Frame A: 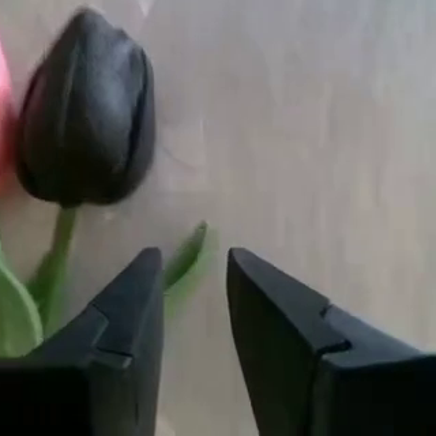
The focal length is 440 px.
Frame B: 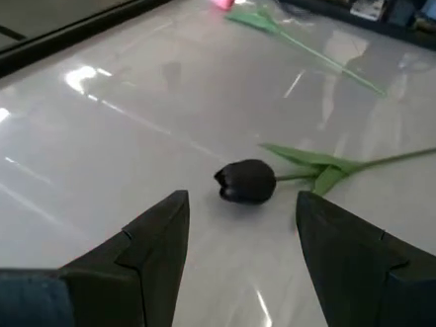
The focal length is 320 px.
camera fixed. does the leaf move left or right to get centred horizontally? left
